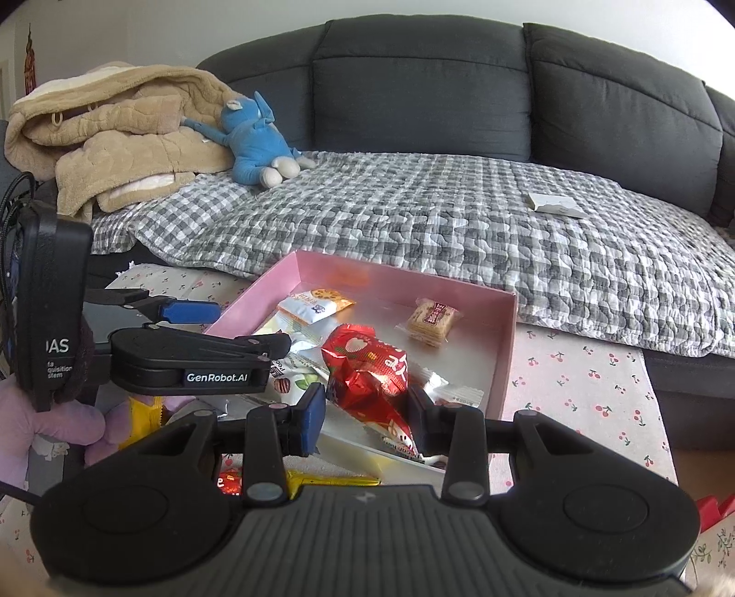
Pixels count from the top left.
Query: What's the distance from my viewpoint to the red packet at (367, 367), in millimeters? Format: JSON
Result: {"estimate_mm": 134}
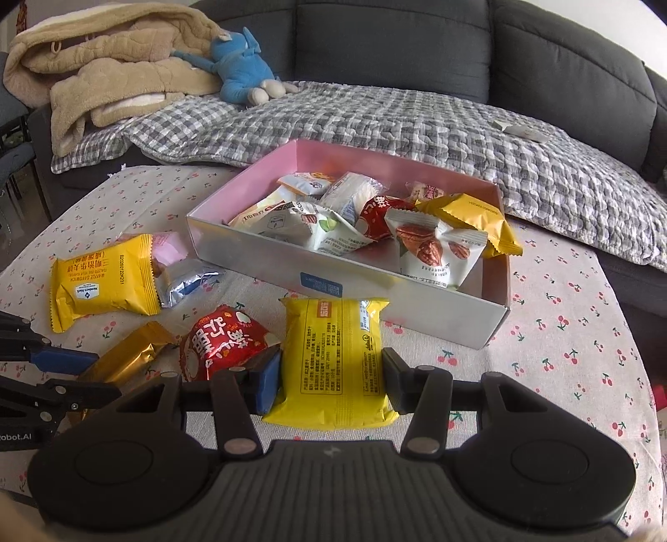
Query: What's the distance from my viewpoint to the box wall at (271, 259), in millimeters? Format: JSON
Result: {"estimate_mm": 223}
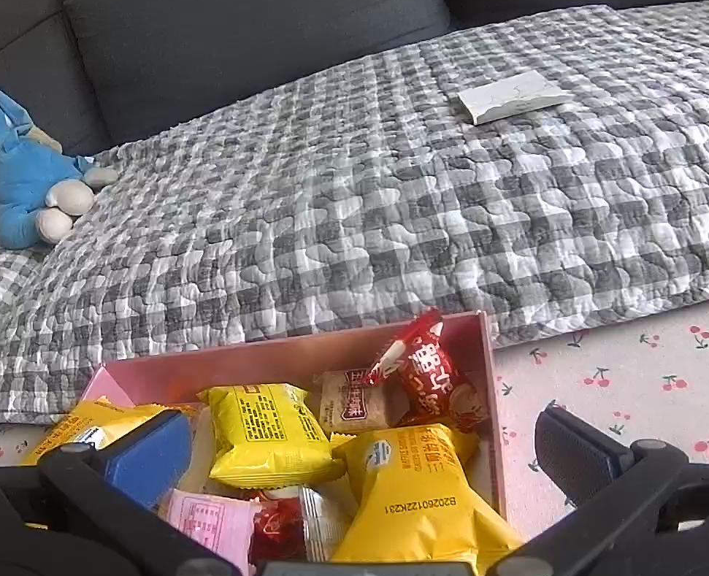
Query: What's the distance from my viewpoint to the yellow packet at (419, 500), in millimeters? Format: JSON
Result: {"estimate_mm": 178}
